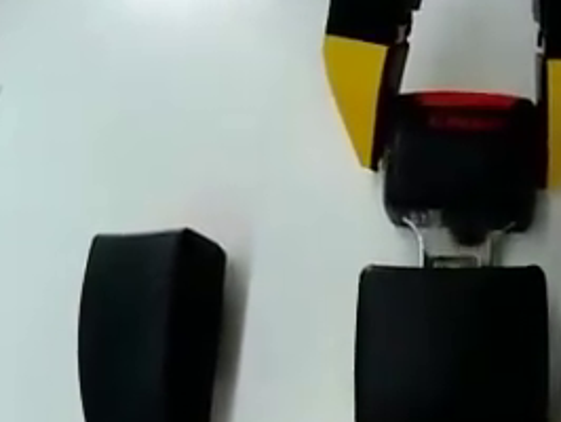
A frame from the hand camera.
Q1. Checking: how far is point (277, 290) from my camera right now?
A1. ~6.0 in

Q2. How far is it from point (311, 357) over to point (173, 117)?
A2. ~5.2 in

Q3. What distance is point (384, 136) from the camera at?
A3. ~5.8 in

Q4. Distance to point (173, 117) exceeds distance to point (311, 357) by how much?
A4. ~2.9 in

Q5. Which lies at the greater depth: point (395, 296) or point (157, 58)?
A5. point (157, 58)

